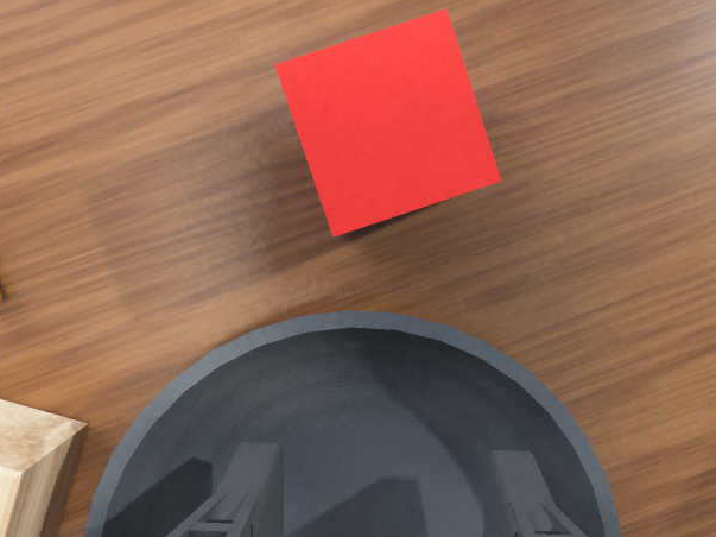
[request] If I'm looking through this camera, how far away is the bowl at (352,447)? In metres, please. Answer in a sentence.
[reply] The bowl at (352,447) lies at roughly 0.12m from the camera.
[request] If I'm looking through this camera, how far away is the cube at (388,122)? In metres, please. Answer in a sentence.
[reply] The cube at (388,122) lies at roughly 0.09m from the camera.
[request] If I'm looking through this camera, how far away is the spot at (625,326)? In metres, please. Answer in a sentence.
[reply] The spot at (625,326) lies at roughly 0.12m from the camera.
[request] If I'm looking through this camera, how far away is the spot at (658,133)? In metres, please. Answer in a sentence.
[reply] The spot at (658,133) lies at roughly 0.12m from the camera.
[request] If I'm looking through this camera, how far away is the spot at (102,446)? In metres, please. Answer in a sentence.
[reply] The spot at (102,446) lies at roughly 0.13m from the camera.
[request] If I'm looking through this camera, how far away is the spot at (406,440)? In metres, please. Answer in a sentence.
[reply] The spot at (406,440) lies at roughly 0.12m from the camera.
